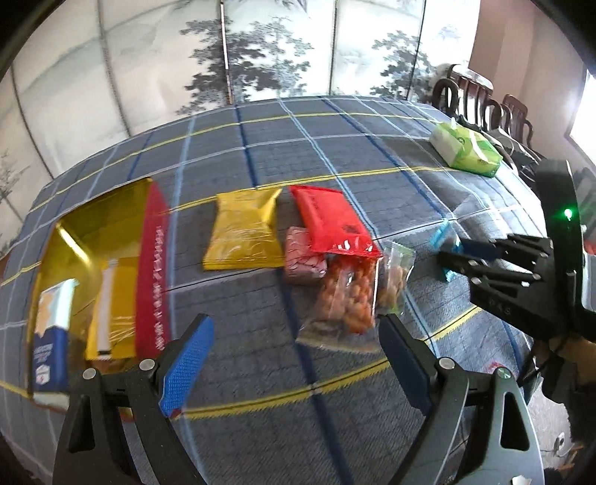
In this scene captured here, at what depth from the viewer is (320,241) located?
0.173 m

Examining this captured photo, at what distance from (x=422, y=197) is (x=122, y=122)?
1.128 meters

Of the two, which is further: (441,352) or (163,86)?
(163,86)

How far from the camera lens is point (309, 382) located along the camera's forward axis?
14.6cm

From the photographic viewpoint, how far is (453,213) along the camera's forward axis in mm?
249

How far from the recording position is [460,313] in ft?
0.571

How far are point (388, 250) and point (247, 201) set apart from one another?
14.2 cm

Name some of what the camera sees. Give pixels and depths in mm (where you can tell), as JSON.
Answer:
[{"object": "pink packet", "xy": [300, 257], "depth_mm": 179}, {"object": "yellow packet", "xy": [244, 233], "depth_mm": 204}, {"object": "grey plaid cloth", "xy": [261, 157], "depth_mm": 304}, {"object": "green tissue pack", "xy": [466, 149], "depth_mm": 288}, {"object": "red packet", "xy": [332, 220], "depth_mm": 197}, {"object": "painted folding screen", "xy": [261, 49]}]

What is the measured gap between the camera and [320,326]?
154mm

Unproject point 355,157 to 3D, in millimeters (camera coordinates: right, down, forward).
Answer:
(87, -142, 310)

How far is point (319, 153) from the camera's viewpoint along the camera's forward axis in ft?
1.024

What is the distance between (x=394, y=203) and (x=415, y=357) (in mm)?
220

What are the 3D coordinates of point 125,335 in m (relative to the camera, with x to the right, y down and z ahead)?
(-0.134, 0.064, 0.134)

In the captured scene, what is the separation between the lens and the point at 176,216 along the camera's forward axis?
0.238 meters

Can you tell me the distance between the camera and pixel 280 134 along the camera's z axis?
348 mm

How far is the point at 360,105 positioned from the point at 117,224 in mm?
561

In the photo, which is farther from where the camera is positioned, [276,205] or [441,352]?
[276,205]
